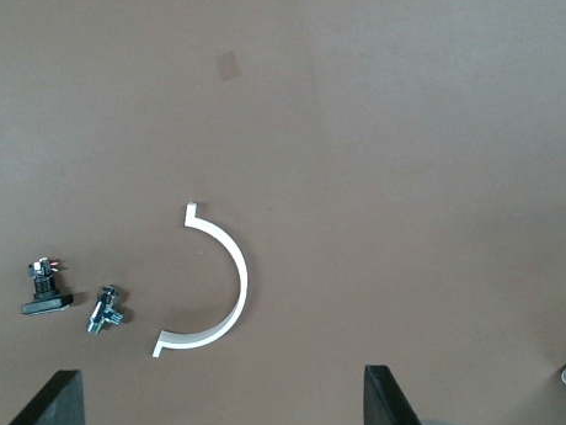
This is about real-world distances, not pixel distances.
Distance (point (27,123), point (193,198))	8.6in
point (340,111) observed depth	22.1in
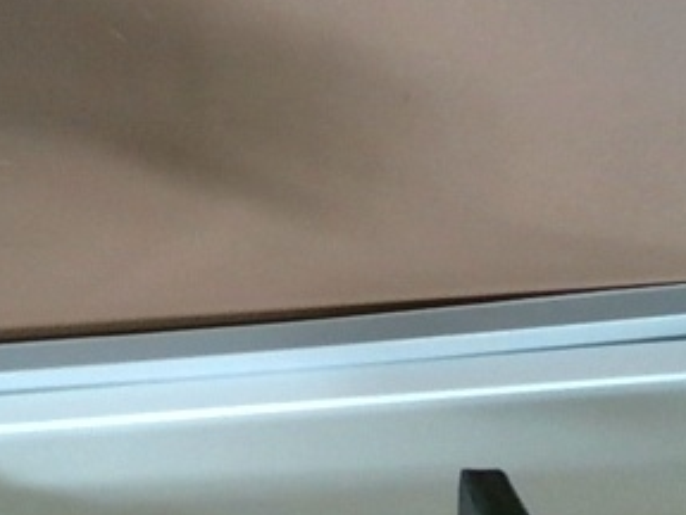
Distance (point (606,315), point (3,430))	6.5in
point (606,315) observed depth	9.9in
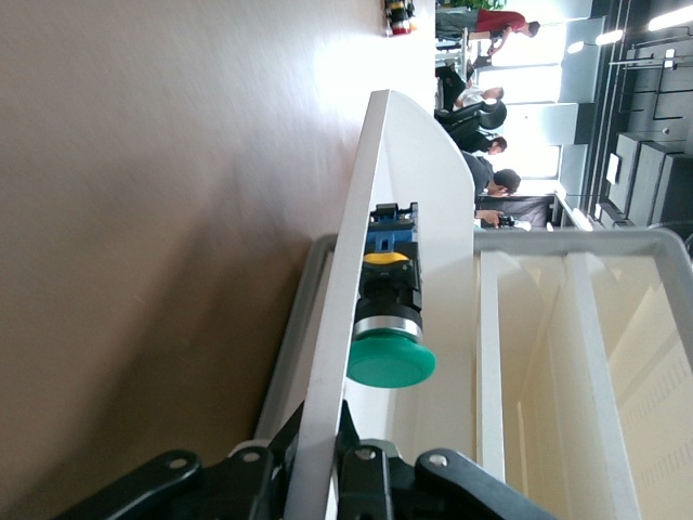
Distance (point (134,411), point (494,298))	9.7in
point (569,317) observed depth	12.6in
